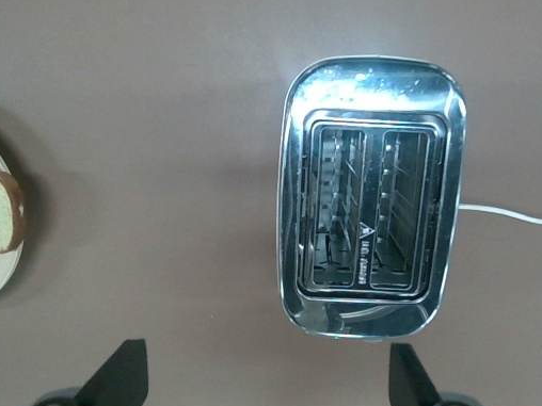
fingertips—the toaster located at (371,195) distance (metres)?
0.212
